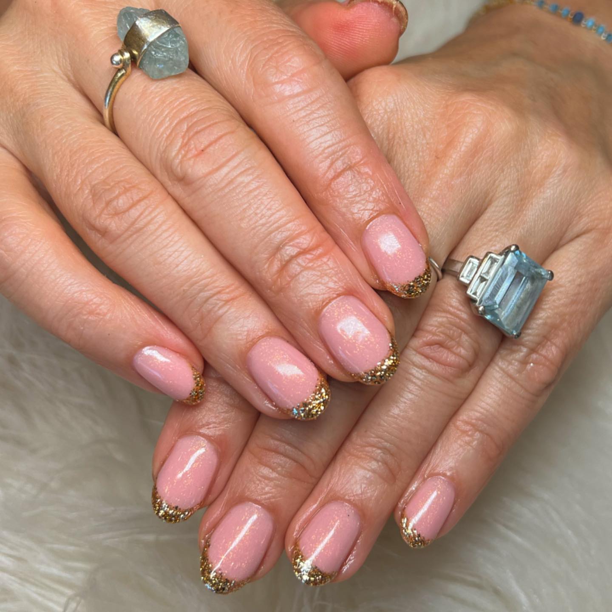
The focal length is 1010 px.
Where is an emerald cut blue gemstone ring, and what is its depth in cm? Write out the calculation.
Location: (502, 286)
Endpoints: (446, 260), (535, 303)
Span in the image = √((535 - 446)² + (303 - 260)²) = 99 px
True span ≈ 1.9 cm
Distance from the camera = focal length · true span / span in the image = 1010 · 1.9 / 99 = 19.4 cm
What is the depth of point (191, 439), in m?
0.196
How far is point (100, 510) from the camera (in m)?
0.215
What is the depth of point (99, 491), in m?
0.217
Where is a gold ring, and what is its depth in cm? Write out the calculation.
Location: (146, 51)
Endpoints: (104, 124), (168, 14)
Span in the image = √((168 - 104)² + (124 - 14)²) = 127 px
True span ≈ 2.4 cm
Distance from the camera = focal length · true span / span in the image = 1010 · 2.4 / 127 = 19.1 cm
